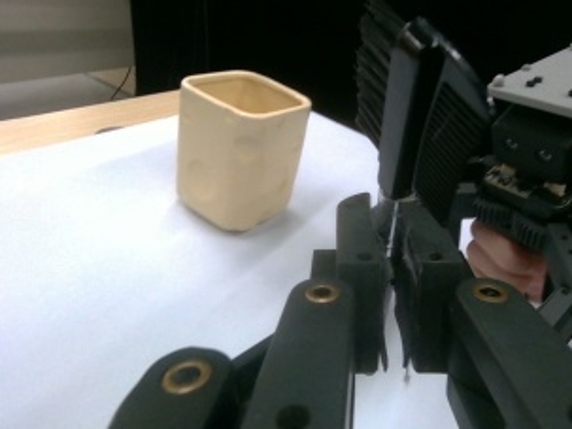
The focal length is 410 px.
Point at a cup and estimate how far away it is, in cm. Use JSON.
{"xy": [236, 188], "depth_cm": 31.2}
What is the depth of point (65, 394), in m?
0.205
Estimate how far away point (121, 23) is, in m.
1.485
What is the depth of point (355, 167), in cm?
50.3
